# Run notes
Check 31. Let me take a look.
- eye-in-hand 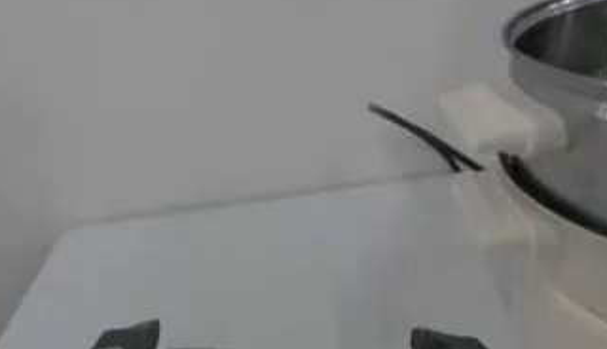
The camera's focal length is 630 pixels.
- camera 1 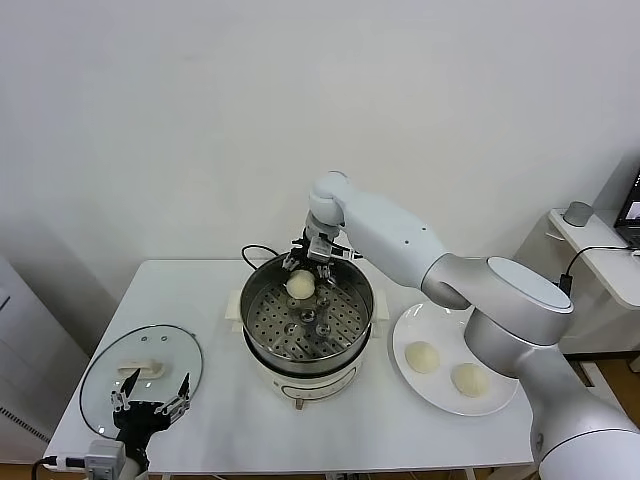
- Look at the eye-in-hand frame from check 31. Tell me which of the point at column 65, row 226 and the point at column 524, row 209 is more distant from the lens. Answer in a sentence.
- The point at column 65, row 226 is farther.
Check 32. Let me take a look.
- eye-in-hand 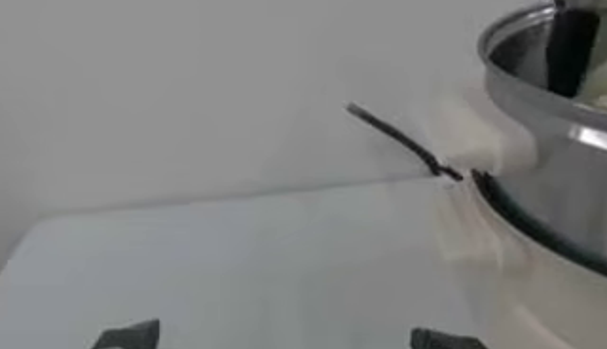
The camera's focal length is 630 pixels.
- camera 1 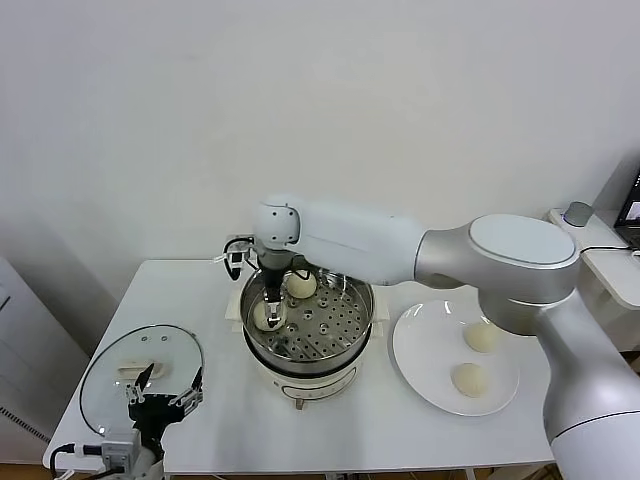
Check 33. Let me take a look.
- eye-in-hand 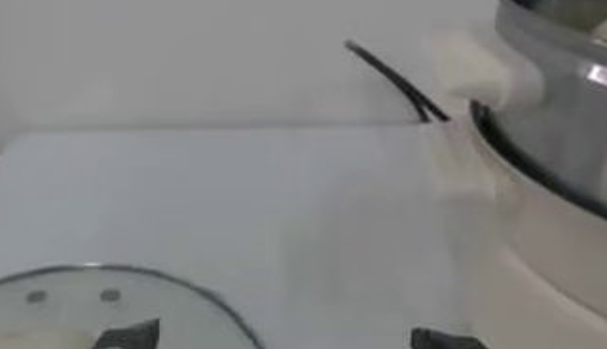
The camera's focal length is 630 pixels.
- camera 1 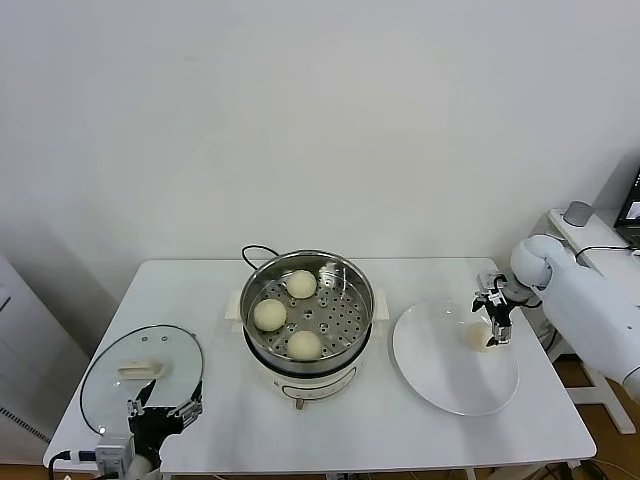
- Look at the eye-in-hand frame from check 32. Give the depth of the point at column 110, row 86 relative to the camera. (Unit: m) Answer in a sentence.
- It's about 0.635 meters away.
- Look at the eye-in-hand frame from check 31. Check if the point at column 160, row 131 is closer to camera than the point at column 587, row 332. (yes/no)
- no
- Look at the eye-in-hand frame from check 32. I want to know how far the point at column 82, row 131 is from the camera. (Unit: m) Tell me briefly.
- 0.653 meters or so.
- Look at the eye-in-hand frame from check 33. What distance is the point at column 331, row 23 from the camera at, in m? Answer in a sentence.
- The depth is 0.644 meters.
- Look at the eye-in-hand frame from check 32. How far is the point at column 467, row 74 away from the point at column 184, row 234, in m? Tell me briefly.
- Around 0.334 meters, point to point.
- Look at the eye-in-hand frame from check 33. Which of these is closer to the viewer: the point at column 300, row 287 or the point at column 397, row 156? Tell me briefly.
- The point at column 300, row 287, it seems.
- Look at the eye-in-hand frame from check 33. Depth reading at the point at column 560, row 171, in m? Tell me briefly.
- Depth: 0.312 meters.
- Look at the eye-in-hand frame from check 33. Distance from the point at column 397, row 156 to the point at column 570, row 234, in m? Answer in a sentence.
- It comes to 0.329 meters.
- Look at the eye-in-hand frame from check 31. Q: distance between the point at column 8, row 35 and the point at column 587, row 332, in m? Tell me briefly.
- Looks like 0.576 meters.
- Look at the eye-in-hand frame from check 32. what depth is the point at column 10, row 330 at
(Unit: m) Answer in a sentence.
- Its depth is about 0.510 meters.
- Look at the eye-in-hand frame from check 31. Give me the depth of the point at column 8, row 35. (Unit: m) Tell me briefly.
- Somewhere near 0.618 meters.
